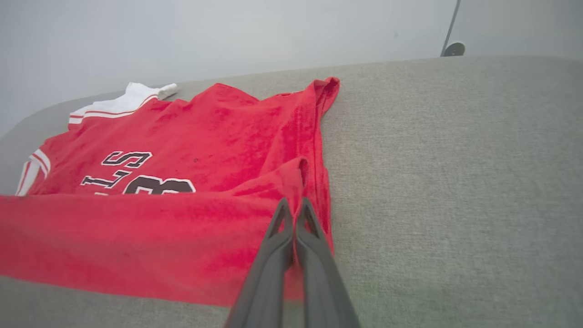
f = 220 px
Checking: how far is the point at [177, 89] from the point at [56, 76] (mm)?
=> Around 583 millimeters.
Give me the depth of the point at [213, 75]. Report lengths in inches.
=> Estimated at 23.2 inches.
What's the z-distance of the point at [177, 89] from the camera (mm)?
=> Somewhere near 370 millimeters.
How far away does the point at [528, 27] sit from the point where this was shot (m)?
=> About 0.412 meters.
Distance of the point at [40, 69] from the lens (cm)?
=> 62.8 centimeters.
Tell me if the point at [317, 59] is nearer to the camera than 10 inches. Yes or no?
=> no
